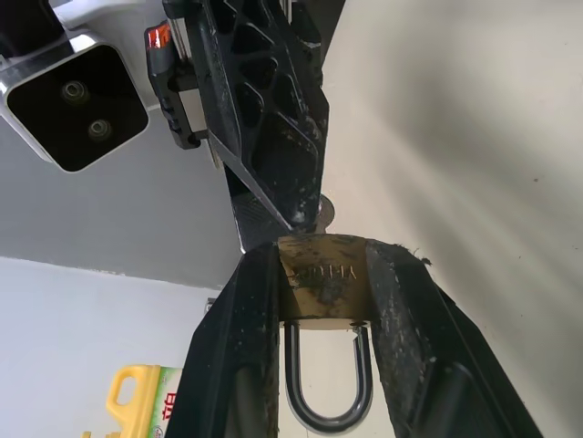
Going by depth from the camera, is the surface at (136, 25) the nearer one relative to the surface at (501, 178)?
yes
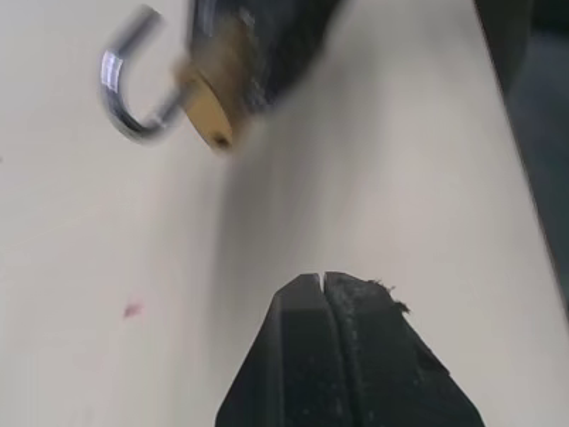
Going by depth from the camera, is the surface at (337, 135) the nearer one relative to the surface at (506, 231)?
no
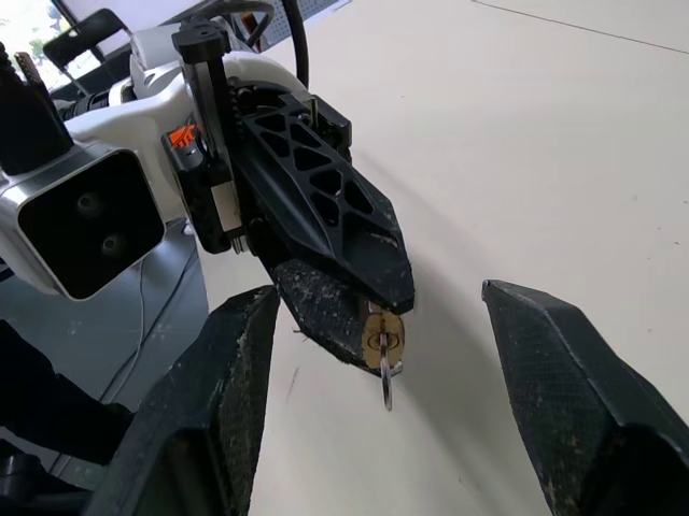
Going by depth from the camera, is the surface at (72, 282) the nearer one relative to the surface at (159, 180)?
yes
